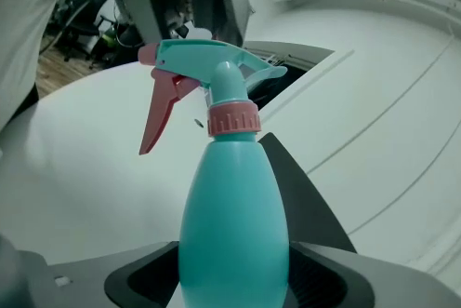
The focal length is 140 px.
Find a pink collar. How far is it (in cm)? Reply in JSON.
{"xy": [234, 120], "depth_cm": 8.3}
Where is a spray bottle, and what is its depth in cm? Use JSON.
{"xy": [234, 247], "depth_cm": 7.0}
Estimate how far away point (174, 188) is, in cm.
33.8
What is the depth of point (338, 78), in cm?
65.5
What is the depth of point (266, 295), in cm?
6.6
